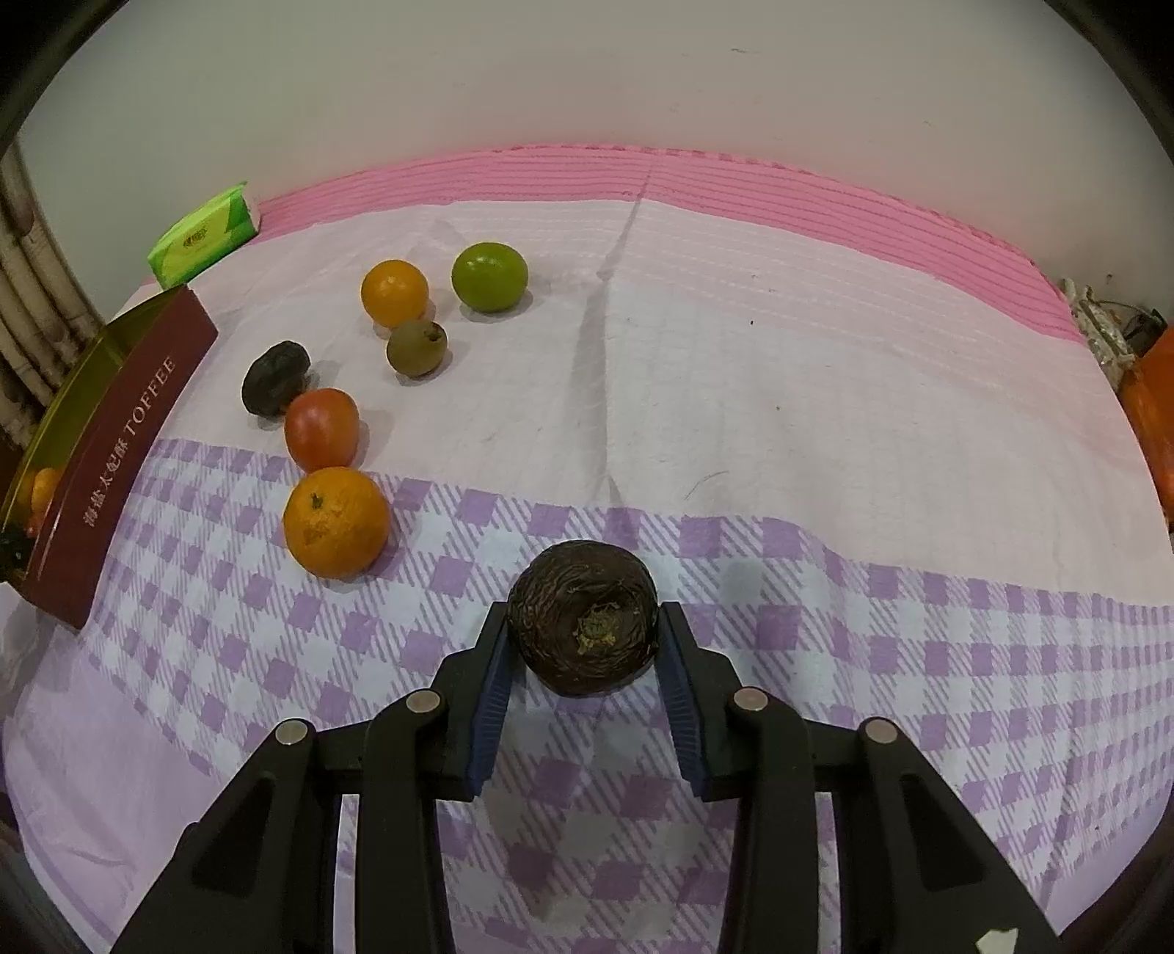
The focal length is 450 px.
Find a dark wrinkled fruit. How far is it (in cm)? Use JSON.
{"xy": [585, 601], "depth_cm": 11.0}
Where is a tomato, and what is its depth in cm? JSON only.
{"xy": [320, 419], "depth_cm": 14.5}
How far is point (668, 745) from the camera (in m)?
0.108
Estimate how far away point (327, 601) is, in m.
0.136
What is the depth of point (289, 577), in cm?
14.0
